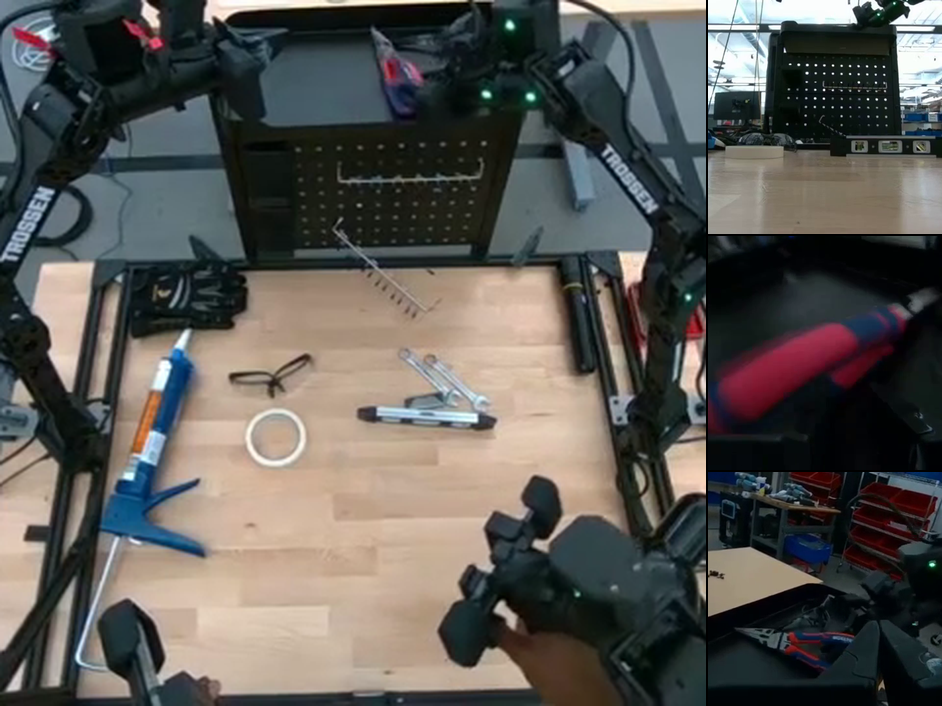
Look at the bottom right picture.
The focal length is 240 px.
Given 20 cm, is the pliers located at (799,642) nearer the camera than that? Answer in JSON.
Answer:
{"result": false}
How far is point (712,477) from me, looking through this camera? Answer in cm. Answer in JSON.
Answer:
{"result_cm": 511.0}
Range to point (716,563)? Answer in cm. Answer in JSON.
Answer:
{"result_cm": 160.0}
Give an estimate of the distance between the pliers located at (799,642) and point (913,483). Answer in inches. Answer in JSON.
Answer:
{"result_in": 152.6}
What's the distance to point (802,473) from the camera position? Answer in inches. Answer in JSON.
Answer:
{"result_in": 203.8}
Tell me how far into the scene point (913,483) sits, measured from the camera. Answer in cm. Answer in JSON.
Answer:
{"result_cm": 352.2}
